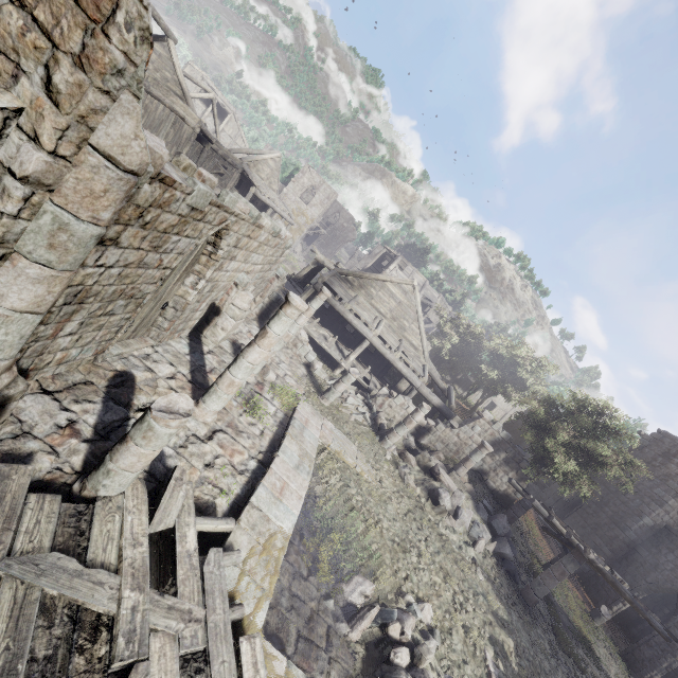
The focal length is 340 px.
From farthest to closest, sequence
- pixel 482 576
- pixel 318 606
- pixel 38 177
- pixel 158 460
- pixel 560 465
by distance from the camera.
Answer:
pixel 560 465 > pixel 482 576 > pixel 318 606 > pixel 158 460 > pixel 38 177

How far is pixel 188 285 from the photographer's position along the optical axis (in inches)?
358

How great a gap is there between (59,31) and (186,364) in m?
8.43

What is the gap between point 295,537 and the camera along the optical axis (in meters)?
8.39

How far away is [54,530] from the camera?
442cm

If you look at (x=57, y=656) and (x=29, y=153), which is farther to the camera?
(x=57, y=656)

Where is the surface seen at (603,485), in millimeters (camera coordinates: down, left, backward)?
(9914, -17860, -22906)

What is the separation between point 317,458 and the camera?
38.9ft

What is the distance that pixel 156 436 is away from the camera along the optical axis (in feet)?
16.2

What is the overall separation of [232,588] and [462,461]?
42.6 ft

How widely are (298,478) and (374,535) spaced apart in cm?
362

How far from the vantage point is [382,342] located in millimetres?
20406

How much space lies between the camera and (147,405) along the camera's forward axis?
25.4 ft

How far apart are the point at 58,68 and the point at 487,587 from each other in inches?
637

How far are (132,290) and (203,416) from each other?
140 inches

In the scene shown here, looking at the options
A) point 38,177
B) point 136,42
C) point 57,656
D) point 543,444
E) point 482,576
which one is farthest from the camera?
point 543,444

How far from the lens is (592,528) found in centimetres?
2145

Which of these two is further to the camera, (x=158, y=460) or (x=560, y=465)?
(x=560, y=465)

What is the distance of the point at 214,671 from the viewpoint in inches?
174

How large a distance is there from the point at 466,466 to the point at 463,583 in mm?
5254

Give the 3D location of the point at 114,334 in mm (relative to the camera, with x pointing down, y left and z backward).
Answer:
(-104, 4877, -7379)

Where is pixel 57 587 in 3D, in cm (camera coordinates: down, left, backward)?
(292, 330, -398)
